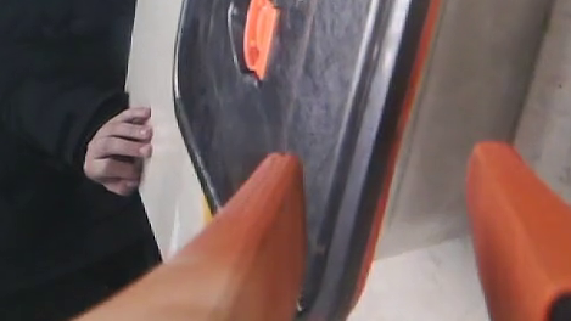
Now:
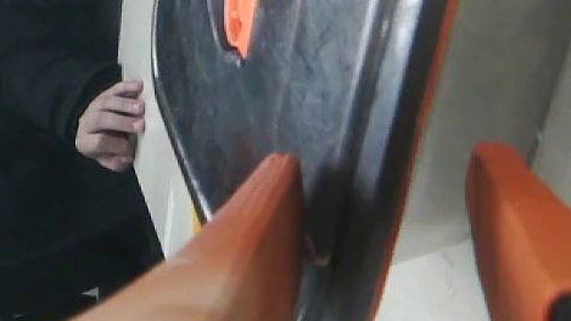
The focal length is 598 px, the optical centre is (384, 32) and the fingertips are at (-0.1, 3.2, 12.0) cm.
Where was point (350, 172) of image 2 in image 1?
[346, 166]
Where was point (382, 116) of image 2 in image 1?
[372, 120]
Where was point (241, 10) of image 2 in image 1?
[259, 40]
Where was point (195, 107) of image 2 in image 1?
[215, 123]
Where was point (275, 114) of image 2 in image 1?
[286, 125]
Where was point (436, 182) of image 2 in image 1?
[420, 181]
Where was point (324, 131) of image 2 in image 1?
[326, 135]
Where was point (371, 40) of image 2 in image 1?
[365, 61]
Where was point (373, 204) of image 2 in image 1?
[361, 197]
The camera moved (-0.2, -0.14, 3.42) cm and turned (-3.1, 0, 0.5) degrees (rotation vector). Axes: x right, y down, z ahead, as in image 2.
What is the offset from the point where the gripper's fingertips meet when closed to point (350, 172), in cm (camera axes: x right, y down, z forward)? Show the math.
Same point in image 1: (346, 166)
Lens distortion: small
Corrected for the turn = (346, 166) rotated by (3.1, 0, -0.5) degrees = (347, 133)
Disparity in y = 133 - 172 = -39 px
Pixels from centre = 133 - 32 = 101 px
Depth = (focal length * move down - pixels from centre * move ahead) / disparity = (598 * (-0.14) - 101 * 3.42) / (-39) = (-83.72 - 345.42) / (-39) = -429.14 / (-39) = 11.0 cm
Right of the camera = (x - centre x) * depth / focal length = (350 - 384) * 11.0 / 598 = -0.6 cm
Down from the camera = (y - centre y) * depth / focal length = (172 - 32) * 11.0 / 598 = 2.6 cm
From the fingertips = (right, down, depth) - fingertips = (-0.6, 2.6, 11.0) - (-0.1, 3.2, 12.0) = (-0.5, -0.6, -1.0) cm
Would the fingertips close on that exact spot? yes
